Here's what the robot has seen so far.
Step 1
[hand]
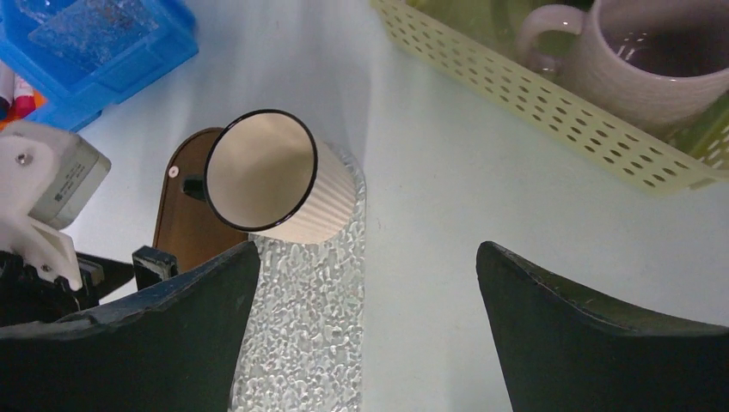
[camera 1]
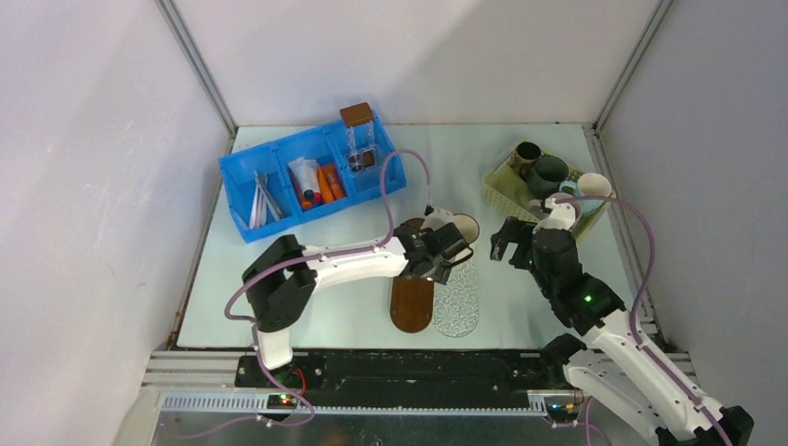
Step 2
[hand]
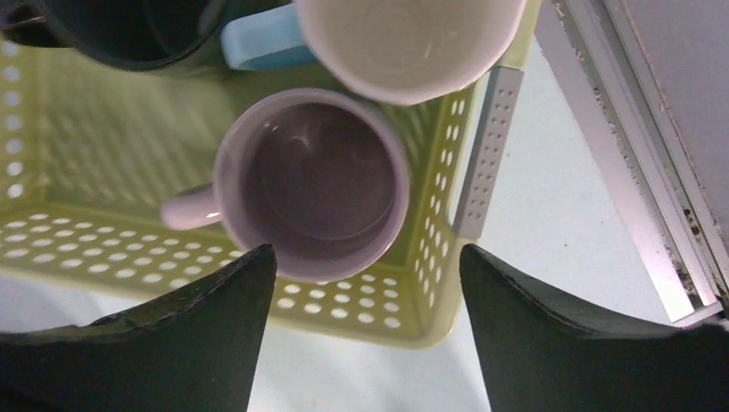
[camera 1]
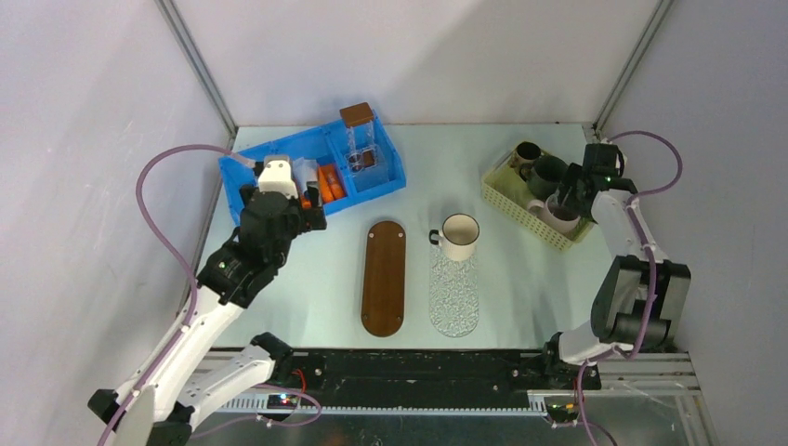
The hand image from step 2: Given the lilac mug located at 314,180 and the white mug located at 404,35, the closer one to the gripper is the lilac mug.
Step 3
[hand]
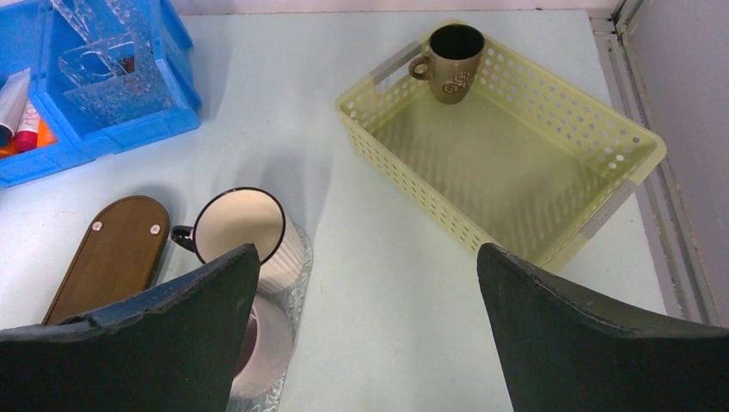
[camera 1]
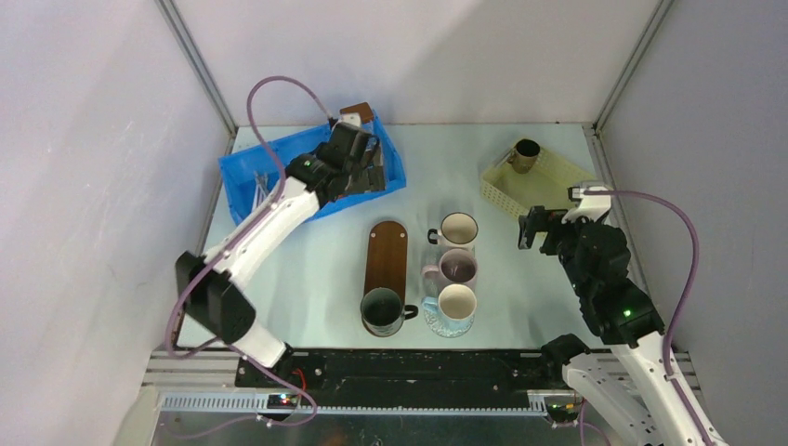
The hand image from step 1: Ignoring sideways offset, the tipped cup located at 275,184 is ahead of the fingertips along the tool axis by 136 millimeters.
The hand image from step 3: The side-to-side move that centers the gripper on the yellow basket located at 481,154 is 146 millimeters to the right.
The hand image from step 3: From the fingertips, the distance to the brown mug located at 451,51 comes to 410 millimeters.
